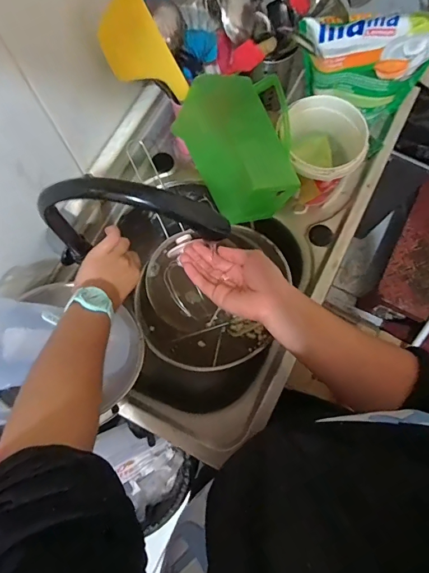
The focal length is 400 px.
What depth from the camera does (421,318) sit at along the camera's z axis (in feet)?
3.78

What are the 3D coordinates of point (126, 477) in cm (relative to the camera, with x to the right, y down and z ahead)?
(-21.2, 45.9, 95.6)

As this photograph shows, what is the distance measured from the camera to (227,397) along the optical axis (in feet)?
2.27

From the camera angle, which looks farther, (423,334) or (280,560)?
(423,334)

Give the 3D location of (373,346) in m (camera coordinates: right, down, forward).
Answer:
(0.154, 0.058, 0.387)

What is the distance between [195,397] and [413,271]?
2.660 feet

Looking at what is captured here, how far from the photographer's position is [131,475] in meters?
0.96

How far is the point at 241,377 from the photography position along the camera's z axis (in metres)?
0.70

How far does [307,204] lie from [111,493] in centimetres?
53.3

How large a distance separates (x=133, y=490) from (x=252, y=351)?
24.64 inches

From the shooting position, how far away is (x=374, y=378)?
14.64 inches

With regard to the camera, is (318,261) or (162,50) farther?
(318,261)

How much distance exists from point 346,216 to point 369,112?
0.18 m

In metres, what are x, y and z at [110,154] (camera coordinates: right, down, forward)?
(-0.151, -0.192, 0.580)

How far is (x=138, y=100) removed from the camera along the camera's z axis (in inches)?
23.76

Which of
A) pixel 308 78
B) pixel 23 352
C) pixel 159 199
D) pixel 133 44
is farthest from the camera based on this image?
pixel 308 78

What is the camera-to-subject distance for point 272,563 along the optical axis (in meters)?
0.27

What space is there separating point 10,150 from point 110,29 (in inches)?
6.51

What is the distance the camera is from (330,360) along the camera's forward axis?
39.2 centimetres

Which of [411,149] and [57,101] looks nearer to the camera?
[57,101]

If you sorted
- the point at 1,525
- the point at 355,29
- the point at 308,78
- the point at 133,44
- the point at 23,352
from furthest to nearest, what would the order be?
the point at 308,78
the point at 355,29
the point at 23,352
the point at 133,44
the point at 1,525

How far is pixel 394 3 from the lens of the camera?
121.3 centimetres

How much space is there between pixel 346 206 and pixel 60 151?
44.2cm
